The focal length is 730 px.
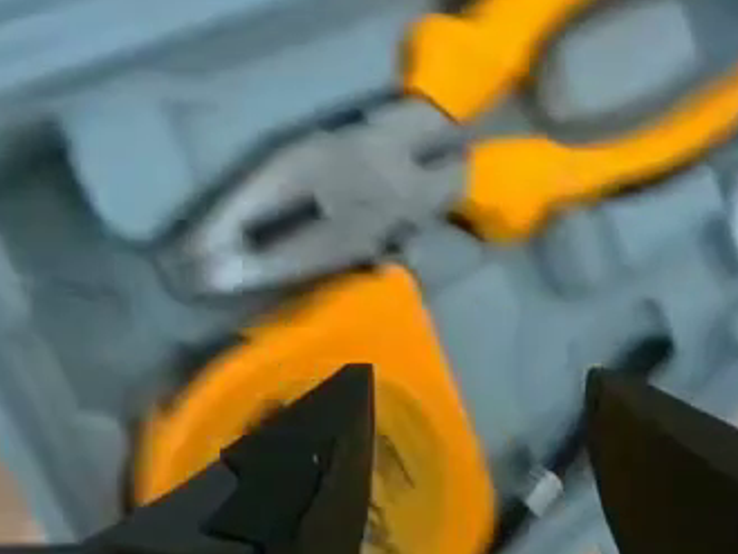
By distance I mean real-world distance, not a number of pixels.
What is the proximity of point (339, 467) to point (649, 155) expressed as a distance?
0.116 m

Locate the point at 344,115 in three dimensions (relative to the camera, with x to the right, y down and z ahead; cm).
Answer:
(-0.4, -3.0, 13.6)

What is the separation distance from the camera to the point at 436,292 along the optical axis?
0.494 ft

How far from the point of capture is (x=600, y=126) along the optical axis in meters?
0.161

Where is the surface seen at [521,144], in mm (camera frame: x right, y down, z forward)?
(32, -28, 150)

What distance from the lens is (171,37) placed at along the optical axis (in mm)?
120

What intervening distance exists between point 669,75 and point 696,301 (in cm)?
5.9

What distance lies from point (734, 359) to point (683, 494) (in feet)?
0.433

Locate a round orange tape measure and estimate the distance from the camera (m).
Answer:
(425, 449), 0.138 m

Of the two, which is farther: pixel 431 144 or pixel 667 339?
pixel 667 339

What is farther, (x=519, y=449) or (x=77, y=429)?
(x=519, y=449)

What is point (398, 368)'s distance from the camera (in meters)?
0.135

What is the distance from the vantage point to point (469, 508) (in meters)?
0.144

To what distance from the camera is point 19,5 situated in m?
0.114

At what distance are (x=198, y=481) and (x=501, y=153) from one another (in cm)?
9.9

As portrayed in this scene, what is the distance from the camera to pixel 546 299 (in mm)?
166

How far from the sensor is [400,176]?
13.7 cm

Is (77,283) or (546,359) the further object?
(546,359)
